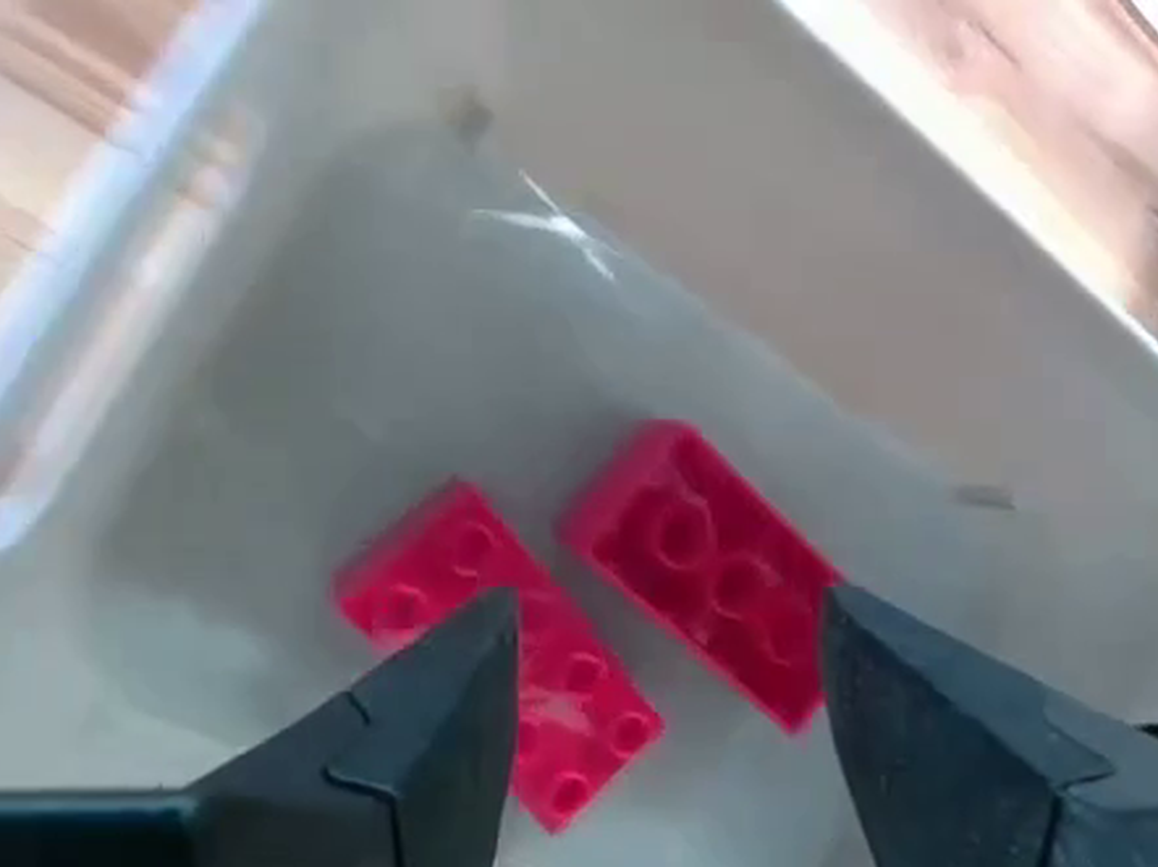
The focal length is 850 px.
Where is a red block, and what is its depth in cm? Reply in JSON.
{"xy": [672, 522], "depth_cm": 16.4}
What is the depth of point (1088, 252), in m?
0.22
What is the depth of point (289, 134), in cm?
15.5
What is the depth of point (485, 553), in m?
0.15
